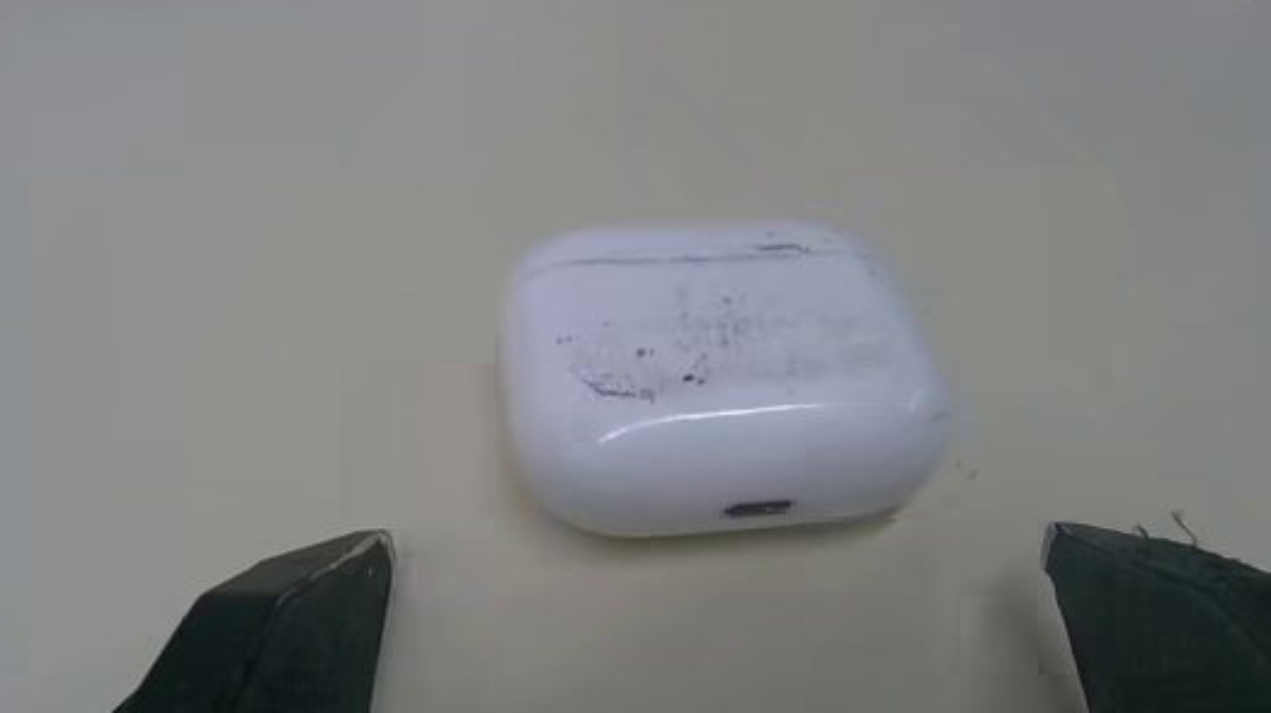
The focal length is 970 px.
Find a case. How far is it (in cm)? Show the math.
Position in the image: (719, 379)
Endpoints: (502, 389), (935, 369)
Size in the image = sqrt((935 - 502)^2 + (389 - 369)^2) = 433 px
Physical size ≈ 4.8 cm
Depth = focal length * physical size / size in the image = 970 * 4.8 / 433 = 10.8 cm
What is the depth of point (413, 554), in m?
0.11
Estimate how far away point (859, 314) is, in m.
0.11
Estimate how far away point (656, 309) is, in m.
0.11
